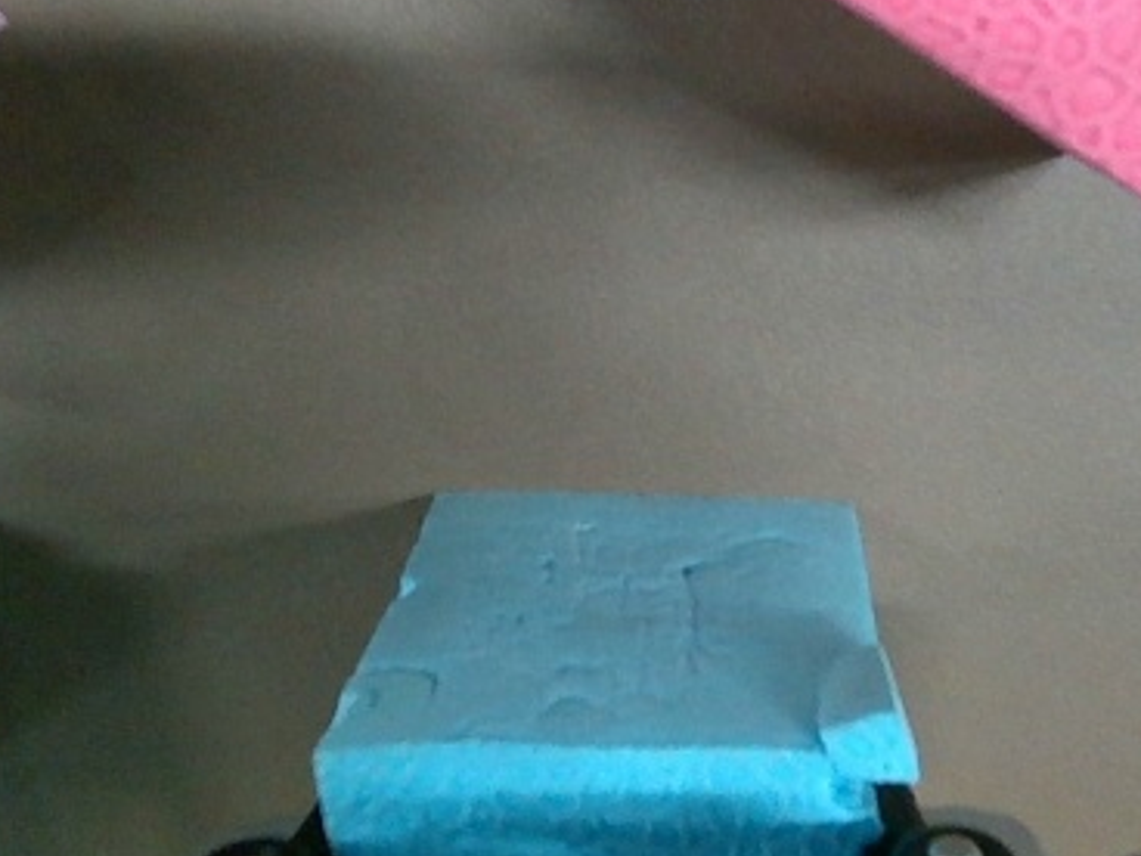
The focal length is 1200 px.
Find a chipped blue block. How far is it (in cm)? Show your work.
Position in the image: (618, 733)
Edge pixels: (317, 767), (916, 767)
Size in pixels = 916 - 317 = 599 px
Real size: about 5.9 cm
Distance from the camera = focal length * real size / size in pixels = 1200 * 5.9 / 599 = 11.8 cm
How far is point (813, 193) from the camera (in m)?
0.16
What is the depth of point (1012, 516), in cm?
17.3
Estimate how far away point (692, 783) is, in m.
0.12
